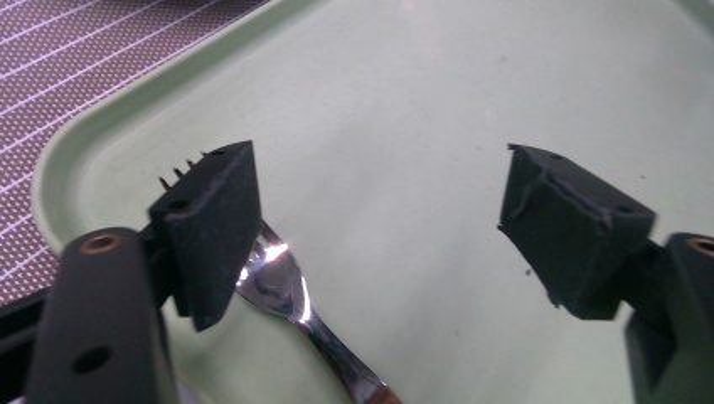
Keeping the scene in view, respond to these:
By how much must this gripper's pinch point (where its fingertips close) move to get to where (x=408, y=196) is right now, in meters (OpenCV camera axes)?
(0.018, 0.002, 0.054)

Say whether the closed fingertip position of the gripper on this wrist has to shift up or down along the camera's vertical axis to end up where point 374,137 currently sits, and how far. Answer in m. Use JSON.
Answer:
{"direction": "up", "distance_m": 0.025}

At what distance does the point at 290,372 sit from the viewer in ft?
0.427

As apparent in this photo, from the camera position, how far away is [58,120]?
136 mm

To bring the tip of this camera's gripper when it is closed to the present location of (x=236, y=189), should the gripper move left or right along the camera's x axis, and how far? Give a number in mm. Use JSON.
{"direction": "left", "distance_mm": 35}

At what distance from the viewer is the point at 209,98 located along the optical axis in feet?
0.492

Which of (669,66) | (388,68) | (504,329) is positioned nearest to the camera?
(504,329)

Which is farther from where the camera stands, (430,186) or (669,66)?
(669,66)

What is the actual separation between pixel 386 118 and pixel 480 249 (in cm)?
7.4

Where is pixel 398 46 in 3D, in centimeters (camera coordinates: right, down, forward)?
(2.1, -7.8, 18.3)

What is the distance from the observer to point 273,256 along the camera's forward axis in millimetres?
139

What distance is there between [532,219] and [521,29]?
0.164 m

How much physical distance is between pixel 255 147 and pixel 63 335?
10.5cm

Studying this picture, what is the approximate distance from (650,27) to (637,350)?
0.888ft

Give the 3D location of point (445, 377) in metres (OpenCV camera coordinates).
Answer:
(0.035, 0.069, 0.144)

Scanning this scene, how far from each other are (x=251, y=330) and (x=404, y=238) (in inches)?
2.78

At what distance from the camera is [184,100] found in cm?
14.7

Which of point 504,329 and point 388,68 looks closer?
point 504,329

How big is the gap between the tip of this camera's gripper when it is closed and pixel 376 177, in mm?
53

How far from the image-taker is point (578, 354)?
162 mm

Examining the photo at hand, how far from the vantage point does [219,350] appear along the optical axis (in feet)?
0.412

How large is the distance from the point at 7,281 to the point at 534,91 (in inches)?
9.55

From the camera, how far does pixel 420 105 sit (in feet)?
0.580

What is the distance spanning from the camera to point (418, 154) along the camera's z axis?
169 mm

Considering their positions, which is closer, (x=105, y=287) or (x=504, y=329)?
(x=105, y=287)

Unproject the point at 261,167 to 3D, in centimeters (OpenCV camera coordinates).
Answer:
(-3.9, -1.4, 14.8)

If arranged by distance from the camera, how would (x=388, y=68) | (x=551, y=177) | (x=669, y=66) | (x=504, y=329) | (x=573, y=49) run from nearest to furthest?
1. (x=551, y=177)
2. (x=504, y=329)
3. (x=388, y=68)
4. (x=573, y=49)
5. (x=669, y=66)
